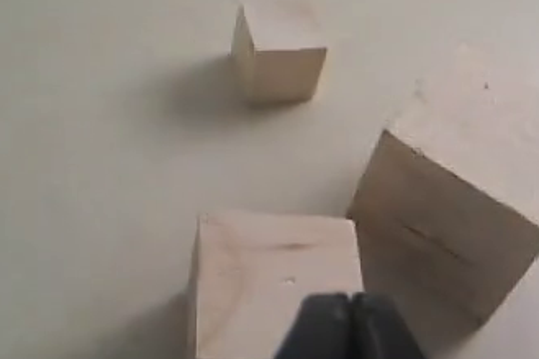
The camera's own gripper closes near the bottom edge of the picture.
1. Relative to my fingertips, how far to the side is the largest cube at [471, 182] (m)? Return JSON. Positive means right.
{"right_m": 0.047}
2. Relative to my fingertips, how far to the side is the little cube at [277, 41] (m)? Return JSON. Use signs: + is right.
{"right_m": -0.038}
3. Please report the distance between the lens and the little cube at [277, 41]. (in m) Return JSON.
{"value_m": 0.402}
